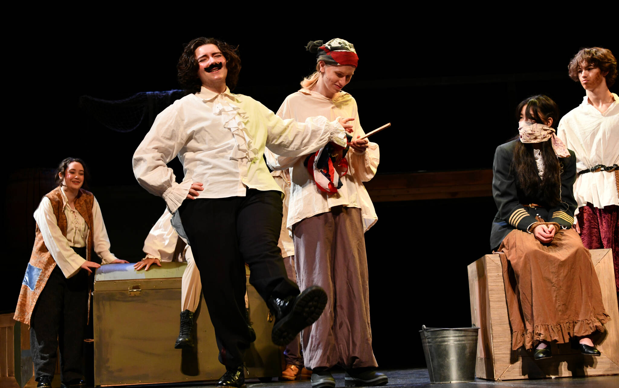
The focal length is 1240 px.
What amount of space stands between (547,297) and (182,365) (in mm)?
2678

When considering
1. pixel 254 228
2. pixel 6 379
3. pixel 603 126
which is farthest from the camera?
pixel 6 379

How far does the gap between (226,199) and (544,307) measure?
166 centimetres

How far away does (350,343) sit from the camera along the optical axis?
5.37 meters

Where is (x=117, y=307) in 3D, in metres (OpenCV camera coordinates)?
(-1.18, 0.70, 7.62)

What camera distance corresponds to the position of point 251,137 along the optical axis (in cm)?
527

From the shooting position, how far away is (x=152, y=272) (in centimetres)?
781

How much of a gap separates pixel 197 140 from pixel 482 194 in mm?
6950

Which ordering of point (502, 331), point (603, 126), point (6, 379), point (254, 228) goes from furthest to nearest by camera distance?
point (6, 379)
point (603, 126)
point (502, 331)
point (254, 228)

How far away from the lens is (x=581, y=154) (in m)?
7.53

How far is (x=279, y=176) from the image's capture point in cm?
826

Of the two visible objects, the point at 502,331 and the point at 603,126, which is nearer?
the point at 502,331

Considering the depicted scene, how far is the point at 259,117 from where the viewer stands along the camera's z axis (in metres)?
5.40

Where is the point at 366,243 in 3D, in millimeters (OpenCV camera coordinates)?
(581, 503, 12555)

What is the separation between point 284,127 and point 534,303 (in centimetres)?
143

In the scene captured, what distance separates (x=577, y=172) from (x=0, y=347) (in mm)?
4374

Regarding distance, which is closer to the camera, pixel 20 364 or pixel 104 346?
pixel 104 346

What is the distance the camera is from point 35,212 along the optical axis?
8.36 meters

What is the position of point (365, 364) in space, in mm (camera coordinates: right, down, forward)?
(244, 737, 5352)

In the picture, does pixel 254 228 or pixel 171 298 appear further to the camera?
pixel 171 298

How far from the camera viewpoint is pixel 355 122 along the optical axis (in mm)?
6148

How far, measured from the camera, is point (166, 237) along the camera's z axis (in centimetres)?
795

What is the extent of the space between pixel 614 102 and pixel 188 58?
3.19 metres
